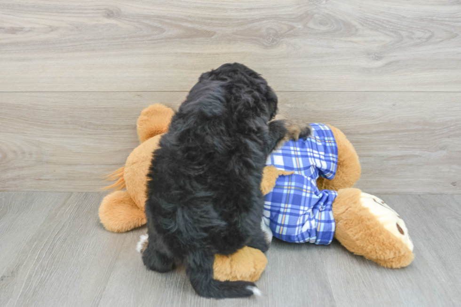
Q: Checking: how far is the stuffed teddy bear seen at [287, 203] from my camera right now, in cm? Digits only.
A: 56.2
Q: Q: distance between point [93, 71] and the stuffed teddy bear seen at [287, 203], in cm? Digits only.
A: 38.6
Q: is point [93, 71] closer than 50 centimeters to the camera
(Y/N)
A: N.
Q: So how far away from us is point [173, 141] in this picture, in cm? Digits only.
A: 50.9
